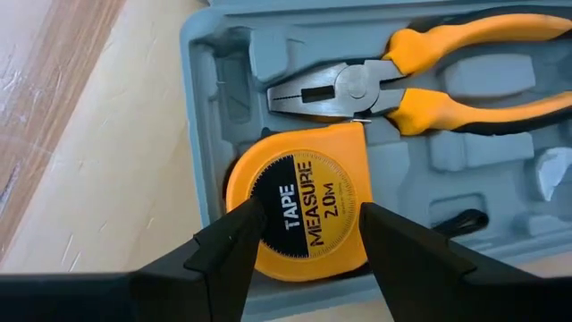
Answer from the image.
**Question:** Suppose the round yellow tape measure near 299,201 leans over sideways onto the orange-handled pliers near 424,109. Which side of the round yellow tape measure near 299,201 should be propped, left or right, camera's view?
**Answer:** right

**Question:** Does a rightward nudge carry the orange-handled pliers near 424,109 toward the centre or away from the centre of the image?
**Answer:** away from the centre

